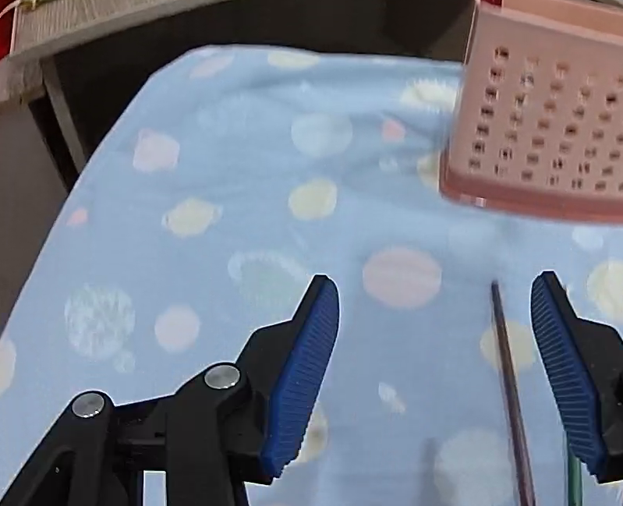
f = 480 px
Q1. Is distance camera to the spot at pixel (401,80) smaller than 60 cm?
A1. Yes

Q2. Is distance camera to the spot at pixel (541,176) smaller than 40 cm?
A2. Yes

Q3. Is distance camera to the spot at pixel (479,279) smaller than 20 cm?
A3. No

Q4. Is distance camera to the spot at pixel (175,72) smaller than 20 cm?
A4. No

